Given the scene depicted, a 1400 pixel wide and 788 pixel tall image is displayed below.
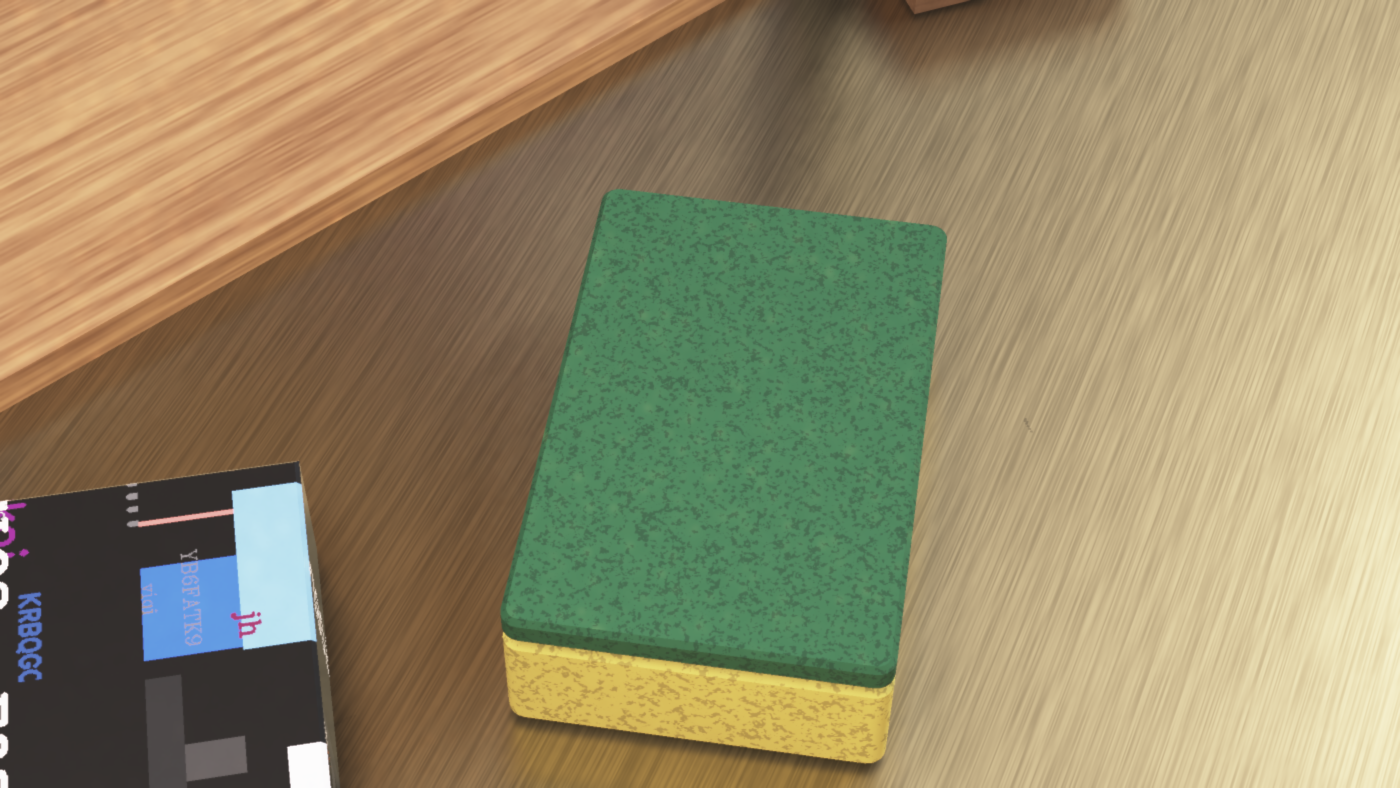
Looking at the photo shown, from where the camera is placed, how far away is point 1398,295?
473mm

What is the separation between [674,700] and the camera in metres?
0.40

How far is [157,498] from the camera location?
404mm

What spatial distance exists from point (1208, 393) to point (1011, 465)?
4.3 cm

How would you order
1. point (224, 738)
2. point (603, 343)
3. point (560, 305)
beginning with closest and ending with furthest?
point (224, 738) → point (603, 343) → point (560, 305)

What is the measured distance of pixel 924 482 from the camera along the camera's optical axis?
0.44 metres

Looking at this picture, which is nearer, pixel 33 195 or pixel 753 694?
pixel 753 694

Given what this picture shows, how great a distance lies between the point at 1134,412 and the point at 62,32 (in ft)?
0.79

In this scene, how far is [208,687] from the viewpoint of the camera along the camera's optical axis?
1.248 feet

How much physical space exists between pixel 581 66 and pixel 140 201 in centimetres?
9.7

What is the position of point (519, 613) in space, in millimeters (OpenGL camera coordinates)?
(-29, -36, -386)

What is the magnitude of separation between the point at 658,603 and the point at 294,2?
191 millimetres

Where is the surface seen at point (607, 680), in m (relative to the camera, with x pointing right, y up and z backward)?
(-0.015, -0.048, -0.394)

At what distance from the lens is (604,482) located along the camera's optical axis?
0.40 metres

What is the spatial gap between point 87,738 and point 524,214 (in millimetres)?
156

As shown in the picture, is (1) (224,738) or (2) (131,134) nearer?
(1) (224,738)

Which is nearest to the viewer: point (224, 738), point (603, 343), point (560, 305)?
point (224, 738)

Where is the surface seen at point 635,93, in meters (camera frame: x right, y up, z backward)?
(-0.014, 0.064, -0.508)

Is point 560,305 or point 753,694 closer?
point 753,694

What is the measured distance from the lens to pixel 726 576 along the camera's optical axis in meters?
0.39

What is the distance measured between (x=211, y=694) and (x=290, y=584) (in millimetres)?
24

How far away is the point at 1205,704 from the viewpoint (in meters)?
0.41

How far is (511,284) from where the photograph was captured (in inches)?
18.62
